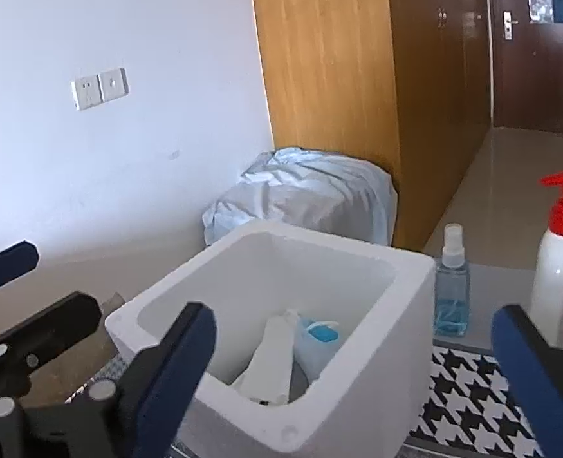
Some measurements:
Prompt: How big is the depth gap between the houndstooth cloth at (488, 413) and the white foam box at (327, 445)? A rough figure will do. Use a full sentence.
Response: Behind the white foam box at (327, 445), at a greater camera distance, sits the houndstooth cloth at (488, 413), by 121 mm.

Prompt: How far back from the lens is the blue spray bottle at (452, 290)? A rough figure will do. Use a full sentence.
Response: From the lens, the blue spray bottle at (452, 290) is about 372 mm away.

Prompt: Camera-to-pixel (427, 65) range? A rough figure will do. Use a full sentence.
Response: From where the picture was taken, pixel (427, 65) is about 1543 mm away.

Prompt: Tell me the distance between the camera and pixel (387, 172). A rough figure will do. Use a full sentence.
Response: Pixel (387, 172) has a depth from the camera of 1468 mm.

Prompt: Estimate depth: pixel (80, 215). A rough figure will do. Use a full sentence.
Response: The camera is separated from pixel (80, 215) by 1069 mm.

Prompt: How far does pixel (170, 46) lie from the point of view of this shot? A rough figure will do. Use a full sentence.
Response: Pixel (170, 46) has a depth from the camera of 1190 mm.

